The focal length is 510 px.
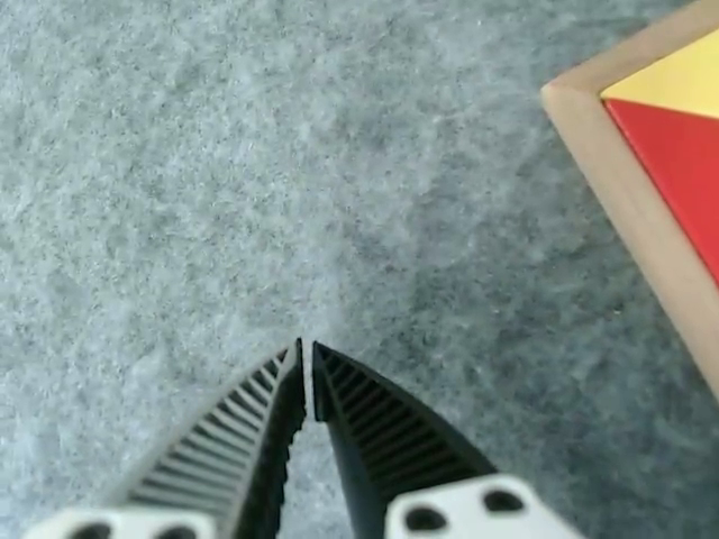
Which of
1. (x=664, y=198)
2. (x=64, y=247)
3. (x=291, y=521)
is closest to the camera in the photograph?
(x=664, y=198)

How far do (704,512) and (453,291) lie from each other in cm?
7.8

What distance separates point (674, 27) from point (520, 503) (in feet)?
0.398

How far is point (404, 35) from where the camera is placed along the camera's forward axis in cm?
15.6

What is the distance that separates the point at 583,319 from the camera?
13.0cm

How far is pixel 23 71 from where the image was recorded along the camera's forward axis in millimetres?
210

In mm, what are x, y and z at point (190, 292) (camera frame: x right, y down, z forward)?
(-56, 6, 169)

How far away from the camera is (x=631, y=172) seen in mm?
124

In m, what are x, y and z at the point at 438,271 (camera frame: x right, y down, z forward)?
(0.023, -0.001, 0.143)

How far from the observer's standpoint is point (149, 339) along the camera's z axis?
173 mm

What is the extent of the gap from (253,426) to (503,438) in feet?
0.230

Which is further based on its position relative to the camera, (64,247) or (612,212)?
(64,247)

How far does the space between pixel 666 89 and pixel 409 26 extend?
74 mm

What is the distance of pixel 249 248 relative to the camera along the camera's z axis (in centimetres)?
16.4

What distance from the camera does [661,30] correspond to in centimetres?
12.7

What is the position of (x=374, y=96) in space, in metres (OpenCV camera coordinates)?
(0.006, -0.055, 0.156)

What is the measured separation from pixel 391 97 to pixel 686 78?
7.6 centimetres

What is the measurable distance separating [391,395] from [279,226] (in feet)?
0.255

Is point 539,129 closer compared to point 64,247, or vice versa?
point 539,129

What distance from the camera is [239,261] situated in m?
0.165

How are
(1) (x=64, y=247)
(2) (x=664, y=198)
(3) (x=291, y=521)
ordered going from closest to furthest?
(2) (x=664, y=198) → (3) (x=291, y=521) → (1) (x=64, y=247)

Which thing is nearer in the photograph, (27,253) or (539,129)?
(539,129)

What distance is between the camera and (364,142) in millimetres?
155
